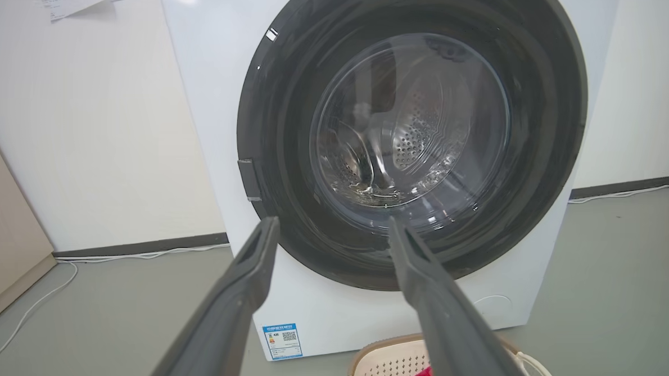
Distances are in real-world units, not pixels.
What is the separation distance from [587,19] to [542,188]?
0.238 metres

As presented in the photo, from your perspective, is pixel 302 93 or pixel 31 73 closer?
pixel 302 93

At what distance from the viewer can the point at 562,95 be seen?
14.25 inches

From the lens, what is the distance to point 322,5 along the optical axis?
0.316 m

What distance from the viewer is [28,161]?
0.874m

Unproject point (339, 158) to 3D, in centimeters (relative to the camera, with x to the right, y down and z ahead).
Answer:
(0.7, -4.9, 45.7)

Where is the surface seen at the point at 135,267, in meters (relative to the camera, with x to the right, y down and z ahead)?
(-0.743, 0.296, 1.015)

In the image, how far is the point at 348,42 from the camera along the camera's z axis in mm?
349

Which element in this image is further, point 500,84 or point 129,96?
point 129,96

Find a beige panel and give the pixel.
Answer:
(7,231)

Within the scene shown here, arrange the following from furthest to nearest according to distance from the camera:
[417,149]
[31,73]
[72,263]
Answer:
[72,263] → [31,73] → [417,149]

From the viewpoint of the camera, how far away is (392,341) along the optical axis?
1.690 feet

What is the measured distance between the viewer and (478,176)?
1.497 feet

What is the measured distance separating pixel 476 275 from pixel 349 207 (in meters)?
0.299

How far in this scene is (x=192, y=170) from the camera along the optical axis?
92.5 cm

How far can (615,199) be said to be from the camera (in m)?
1.035

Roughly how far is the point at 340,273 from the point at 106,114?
2.846ft

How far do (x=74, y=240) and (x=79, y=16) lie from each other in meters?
0.810
